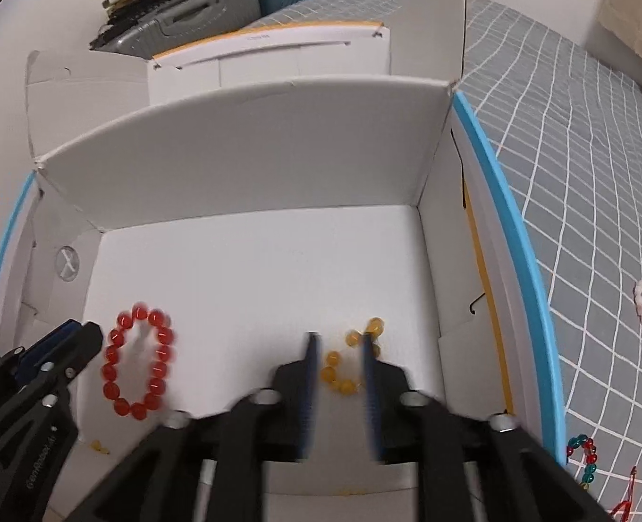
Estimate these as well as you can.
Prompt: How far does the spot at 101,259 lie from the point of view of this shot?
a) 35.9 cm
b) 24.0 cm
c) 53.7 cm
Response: b

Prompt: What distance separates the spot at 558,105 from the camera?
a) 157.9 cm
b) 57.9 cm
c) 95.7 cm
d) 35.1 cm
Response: d

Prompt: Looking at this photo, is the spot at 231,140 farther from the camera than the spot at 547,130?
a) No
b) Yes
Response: a

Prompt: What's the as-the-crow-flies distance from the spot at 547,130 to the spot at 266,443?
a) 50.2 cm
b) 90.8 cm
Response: a

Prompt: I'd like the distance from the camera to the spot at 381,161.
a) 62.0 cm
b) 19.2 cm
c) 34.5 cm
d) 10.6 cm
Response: b

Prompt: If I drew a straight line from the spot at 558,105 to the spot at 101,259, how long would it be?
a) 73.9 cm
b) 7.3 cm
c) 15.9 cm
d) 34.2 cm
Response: a

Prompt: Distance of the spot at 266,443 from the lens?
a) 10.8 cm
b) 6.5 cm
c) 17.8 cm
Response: b

